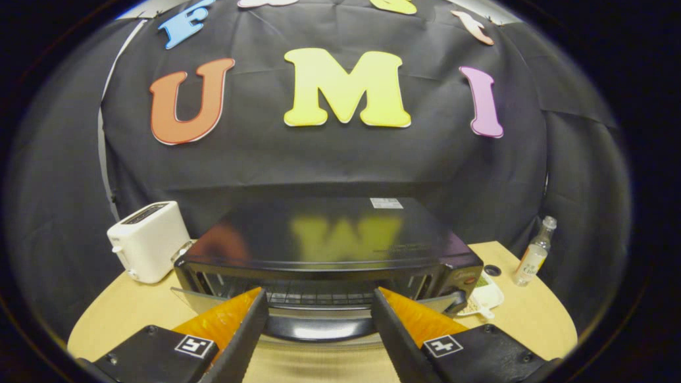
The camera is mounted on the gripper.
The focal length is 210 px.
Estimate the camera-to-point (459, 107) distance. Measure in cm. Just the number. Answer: 54.8
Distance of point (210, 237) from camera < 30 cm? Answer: Yes.
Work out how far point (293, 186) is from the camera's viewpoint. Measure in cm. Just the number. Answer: 55.7
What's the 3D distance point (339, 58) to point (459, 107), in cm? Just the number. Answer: 40.6
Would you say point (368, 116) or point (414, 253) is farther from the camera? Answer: point (368, 116)
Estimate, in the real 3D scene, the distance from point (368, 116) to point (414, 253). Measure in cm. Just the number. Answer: 47.0
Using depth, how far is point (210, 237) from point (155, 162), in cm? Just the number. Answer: 52.7
